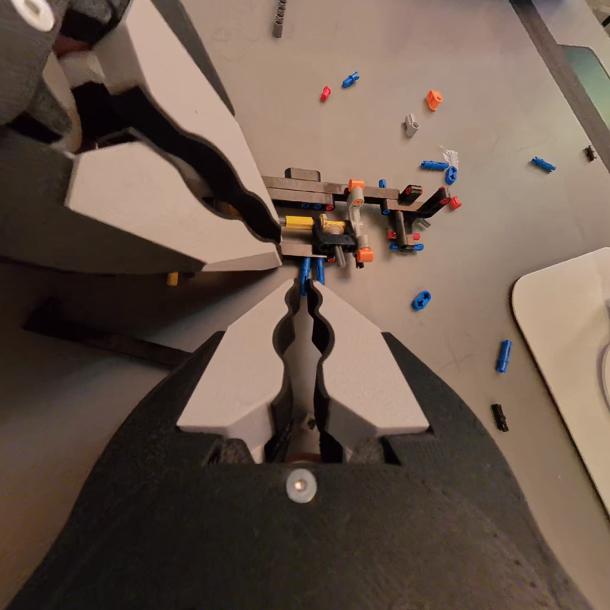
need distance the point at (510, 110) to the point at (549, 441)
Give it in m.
Approx. 0.305 meters

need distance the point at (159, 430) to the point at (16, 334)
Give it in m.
Approx. 0.110 meters

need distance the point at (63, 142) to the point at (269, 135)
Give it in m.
Approx. 0.136 meters

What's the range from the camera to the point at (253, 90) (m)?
Approx. 0.186 meters

